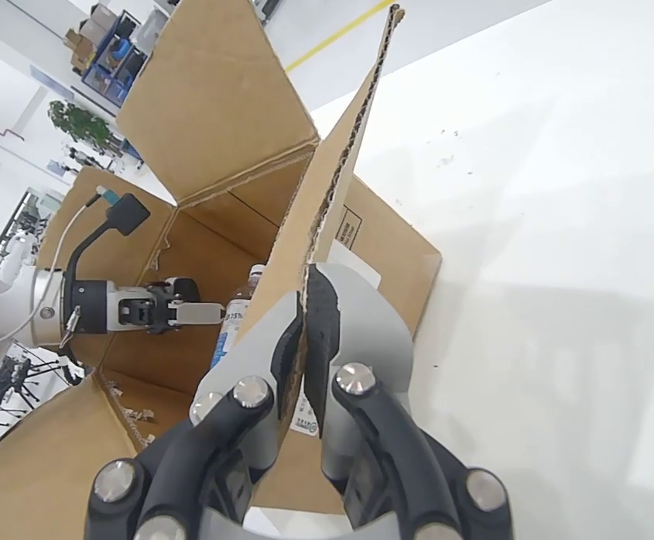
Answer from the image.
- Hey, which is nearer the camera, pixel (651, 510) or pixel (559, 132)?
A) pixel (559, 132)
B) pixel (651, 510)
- B
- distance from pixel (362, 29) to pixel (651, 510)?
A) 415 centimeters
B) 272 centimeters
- B
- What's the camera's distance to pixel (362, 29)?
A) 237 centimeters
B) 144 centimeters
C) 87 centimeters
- A
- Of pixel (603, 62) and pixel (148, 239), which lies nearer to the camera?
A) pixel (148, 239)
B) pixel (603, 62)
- B
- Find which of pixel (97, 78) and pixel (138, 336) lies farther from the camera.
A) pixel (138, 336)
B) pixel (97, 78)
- B
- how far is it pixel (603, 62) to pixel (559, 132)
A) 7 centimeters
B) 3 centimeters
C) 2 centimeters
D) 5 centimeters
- A
